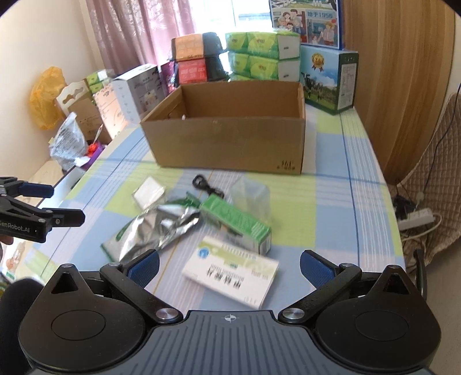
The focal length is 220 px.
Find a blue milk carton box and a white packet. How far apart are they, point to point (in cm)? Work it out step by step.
Blue milk carton box: pixel (328, 78), depth ≈ 50.7 cm
White packet: pixel (148, 192), depth ≈ 40.4 cm
Difference across the image ≈ 56.0 cm
Depth difference = 50.7 - 40.4 = 10.3 cm
Total distance = √(difference across the image² + depth difference²) = √(56.0² + 10.3²) = 56.9 cm
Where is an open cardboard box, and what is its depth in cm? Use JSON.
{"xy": [230, 141], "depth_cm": 40.3}
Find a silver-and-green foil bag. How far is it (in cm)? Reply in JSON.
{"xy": [153, 228], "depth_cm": 34.1}
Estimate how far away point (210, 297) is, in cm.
28.5
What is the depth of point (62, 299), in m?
0.050
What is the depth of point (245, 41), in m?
0.540
